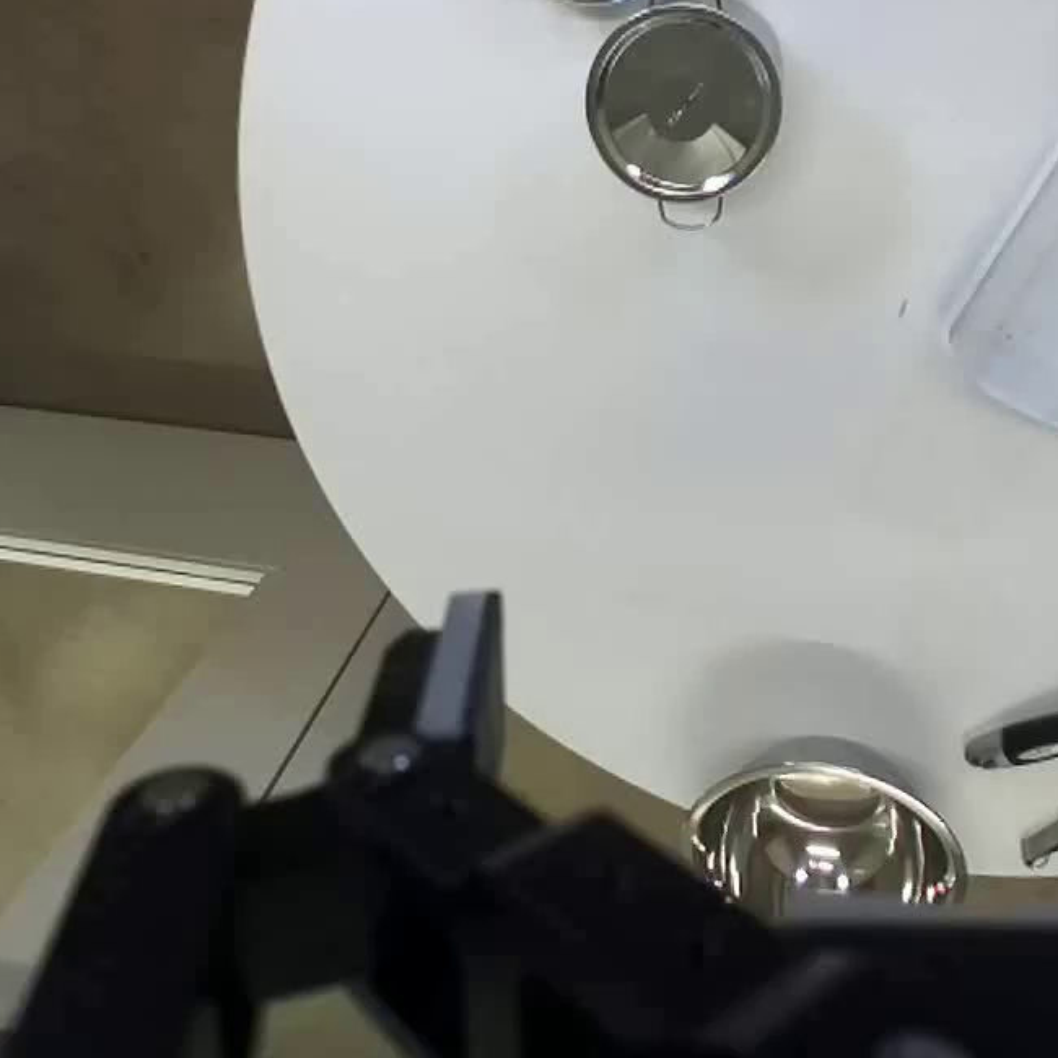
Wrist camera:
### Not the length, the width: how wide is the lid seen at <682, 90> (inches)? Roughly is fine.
4 inches

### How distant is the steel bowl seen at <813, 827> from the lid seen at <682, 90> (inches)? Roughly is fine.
21 inches

